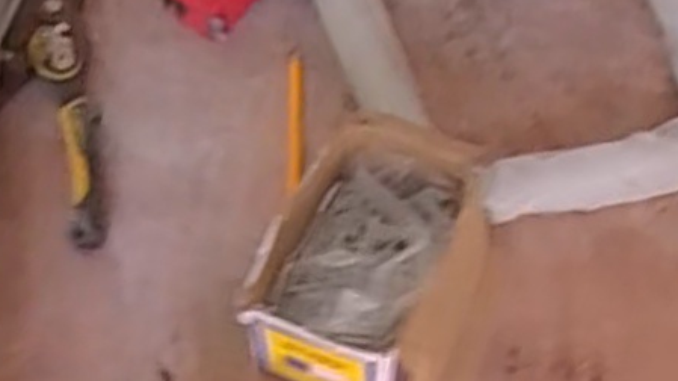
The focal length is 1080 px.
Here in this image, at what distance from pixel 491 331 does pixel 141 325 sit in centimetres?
21.3

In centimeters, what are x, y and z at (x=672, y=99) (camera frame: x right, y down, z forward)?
(22.4, -6.1, 71.5)

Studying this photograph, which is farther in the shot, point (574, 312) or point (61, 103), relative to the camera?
point (61, 103)

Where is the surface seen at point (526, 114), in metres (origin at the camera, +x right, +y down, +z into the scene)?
(0.128, -0.052, 0.735)

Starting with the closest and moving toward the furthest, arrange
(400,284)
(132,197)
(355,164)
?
(400,284) → (355,164) → (132,197)

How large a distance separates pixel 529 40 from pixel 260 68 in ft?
0.62

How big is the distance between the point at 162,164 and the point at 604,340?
30.9 cm

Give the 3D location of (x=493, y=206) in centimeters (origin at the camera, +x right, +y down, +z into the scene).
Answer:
(9.6, 1.0, 66.6)

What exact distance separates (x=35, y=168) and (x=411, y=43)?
26.7 cm

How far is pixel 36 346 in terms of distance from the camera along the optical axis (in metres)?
0.65

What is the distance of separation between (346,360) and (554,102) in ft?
0.87

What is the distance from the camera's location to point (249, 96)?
74.1 cm

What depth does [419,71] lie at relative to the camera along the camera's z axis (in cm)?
74.3

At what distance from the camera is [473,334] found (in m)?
0.64

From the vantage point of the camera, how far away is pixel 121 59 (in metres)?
0.77

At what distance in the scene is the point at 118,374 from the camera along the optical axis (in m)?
0.64

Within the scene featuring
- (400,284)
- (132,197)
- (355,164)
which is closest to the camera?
(400,284)

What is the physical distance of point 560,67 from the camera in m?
0.74

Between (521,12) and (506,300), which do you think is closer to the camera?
(506,300)

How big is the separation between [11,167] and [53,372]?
142 millimetres

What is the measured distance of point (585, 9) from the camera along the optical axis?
2.490 ft

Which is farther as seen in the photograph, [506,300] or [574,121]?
[574,121]

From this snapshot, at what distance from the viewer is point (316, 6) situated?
2.501 ft
